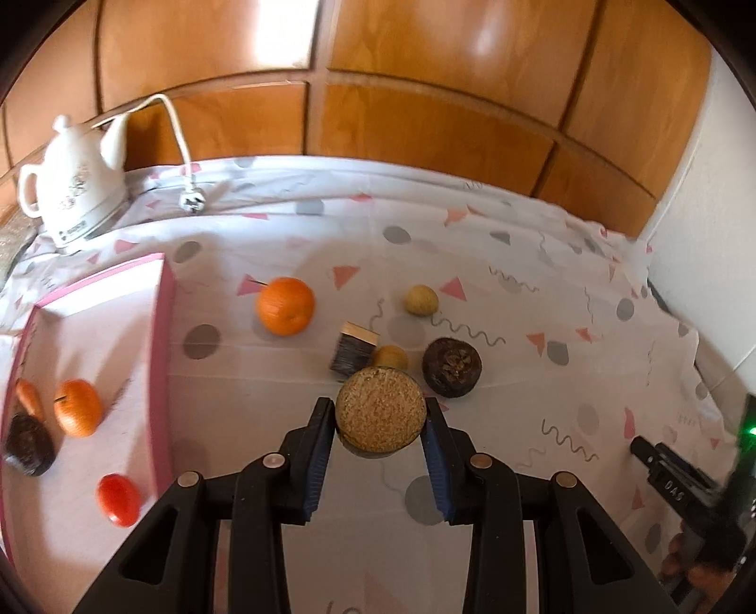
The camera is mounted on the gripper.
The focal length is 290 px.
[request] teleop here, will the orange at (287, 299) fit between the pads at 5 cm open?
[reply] yep
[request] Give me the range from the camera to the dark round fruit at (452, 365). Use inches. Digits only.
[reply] 7.3
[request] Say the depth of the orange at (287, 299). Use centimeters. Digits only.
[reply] 18.1
